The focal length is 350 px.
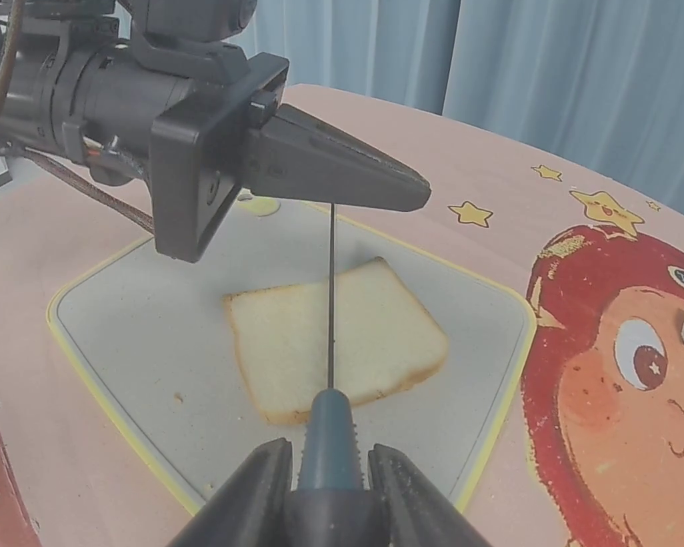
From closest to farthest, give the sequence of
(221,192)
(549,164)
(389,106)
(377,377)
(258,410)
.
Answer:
(221,192) → (258,410) → (377,377) → (549,164) → (389,106)

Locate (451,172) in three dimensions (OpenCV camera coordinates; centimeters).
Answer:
(10.9, -10.0, 33.1)

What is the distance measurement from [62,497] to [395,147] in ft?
1.303

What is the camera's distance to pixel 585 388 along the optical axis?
16.0cm

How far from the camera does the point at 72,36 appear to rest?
0.302ft

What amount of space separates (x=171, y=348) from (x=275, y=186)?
10.5cm

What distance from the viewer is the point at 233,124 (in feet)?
0.338

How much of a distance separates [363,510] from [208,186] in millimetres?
95

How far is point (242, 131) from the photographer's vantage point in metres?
0.114

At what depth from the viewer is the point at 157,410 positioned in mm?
144

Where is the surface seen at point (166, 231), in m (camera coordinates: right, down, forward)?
(-0.056, -0.013, 0.103)

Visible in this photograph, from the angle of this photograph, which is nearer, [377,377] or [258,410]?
[258,410]

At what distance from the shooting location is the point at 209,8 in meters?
0.088

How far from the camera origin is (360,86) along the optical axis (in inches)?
42.09

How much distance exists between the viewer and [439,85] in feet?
2.944

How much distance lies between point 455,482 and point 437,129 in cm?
41.3

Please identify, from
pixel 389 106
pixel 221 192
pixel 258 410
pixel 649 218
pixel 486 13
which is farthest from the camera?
pixel 486 13

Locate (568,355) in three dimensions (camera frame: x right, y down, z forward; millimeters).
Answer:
(130, 47, 176)

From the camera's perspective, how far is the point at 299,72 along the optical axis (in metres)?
1.223

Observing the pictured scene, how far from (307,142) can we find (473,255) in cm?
16.0

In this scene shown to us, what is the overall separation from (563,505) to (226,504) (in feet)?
0.468

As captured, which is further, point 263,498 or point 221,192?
point 221,192

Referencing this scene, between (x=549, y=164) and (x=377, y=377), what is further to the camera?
(x=549, y=164)
